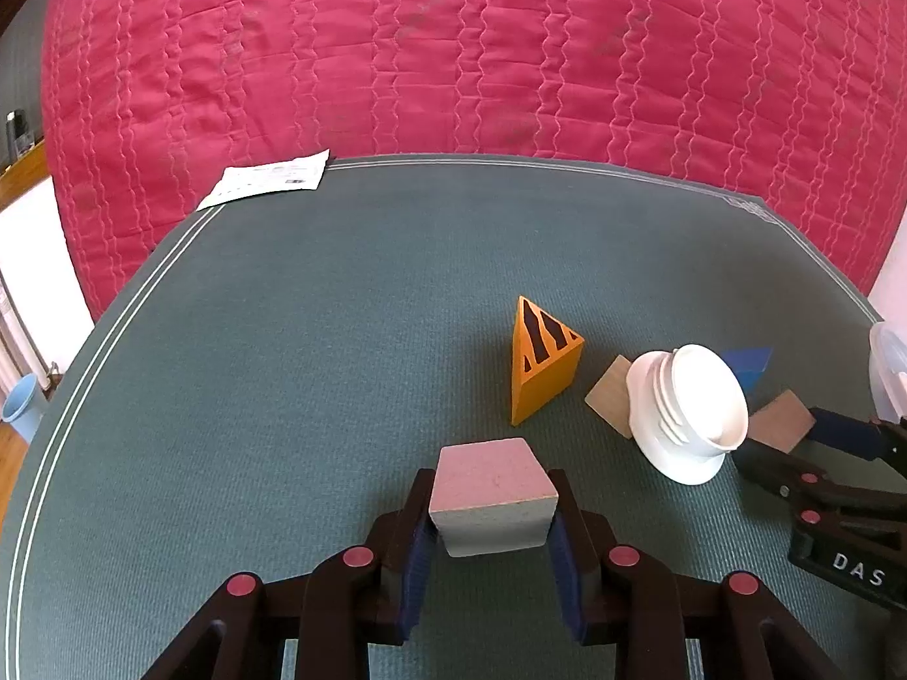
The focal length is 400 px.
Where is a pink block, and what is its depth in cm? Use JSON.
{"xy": [491, 501], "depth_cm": 9.5}
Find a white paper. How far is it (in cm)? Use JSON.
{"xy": [268, 178], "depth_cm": 35.6}
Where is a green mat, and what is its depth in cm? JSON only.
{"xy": [297, 341], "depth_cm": 19.9}
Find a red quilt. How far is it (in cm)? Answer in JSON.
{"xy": [493, 35], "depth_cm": 34.3}
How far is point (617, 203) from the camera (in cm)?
37.0
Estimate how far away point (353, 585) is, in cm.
6.6
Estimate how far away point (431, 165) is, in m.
0.40
